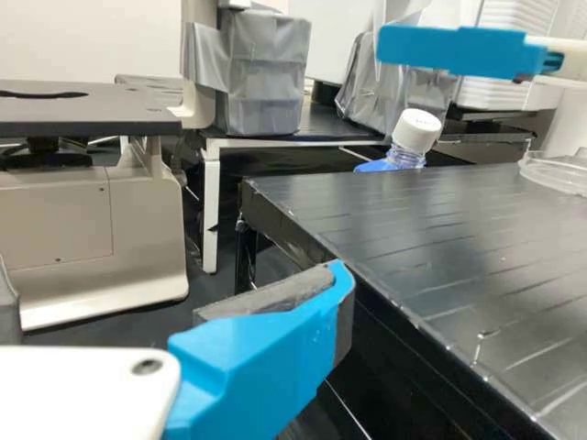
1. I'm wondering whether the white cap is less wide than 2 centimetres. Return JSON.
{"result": false}
